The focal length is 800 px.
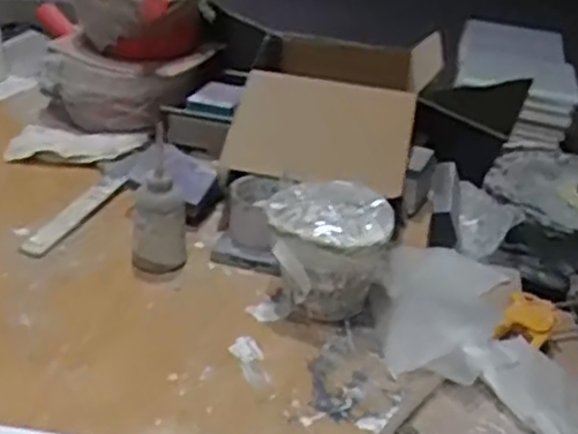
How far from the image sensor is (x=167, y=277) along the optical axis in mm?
923

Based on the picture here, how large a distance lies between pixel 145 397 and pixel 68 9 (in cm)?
79.7

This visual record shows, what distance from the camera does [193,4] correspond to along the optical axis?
4.088ft

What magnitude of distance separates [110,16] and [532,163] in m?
0.76

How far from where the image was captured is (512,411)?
74.2 centimetres

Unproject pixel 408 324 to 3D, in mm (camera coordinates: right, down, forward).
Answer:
(127, 114, 849)

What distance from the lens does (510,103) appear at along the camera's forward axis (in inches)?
88.78

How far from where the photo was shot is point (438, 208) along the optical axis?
46.40 inches

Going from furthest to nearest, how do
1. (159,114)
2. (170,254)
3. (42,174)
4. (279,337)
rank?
(159,114) > (42,174) > (170,254) > (279,337)

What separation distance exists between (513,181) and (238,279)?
66.5 cm

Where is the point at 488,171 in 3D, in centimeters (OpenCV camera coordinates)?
(35.1, -8.0, 141.2)

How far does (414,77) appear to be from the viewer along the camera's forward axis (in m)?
1.24

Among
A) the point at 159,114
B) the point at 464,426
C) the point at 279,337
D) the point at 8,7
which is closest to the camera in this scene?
the point at 464,426

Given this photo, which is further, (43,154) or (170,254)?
(43,154)

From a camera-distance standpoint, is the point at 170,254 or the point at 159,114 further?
the point at 159,114

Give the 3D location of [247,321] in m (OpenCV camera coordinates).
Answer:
(-0.045, 0.112, 0.864)

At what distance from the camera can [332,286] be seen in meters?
0.84

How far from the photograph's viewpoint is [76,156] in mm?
1130

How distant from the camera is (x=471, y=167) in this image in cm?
140.9

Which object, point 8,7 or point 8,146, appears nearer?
point 8,146

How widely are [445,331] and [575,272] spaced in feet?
1.63

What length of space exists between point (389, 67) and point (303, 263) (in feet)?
1.78

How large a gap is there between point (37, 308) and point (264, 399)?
27.2 cm
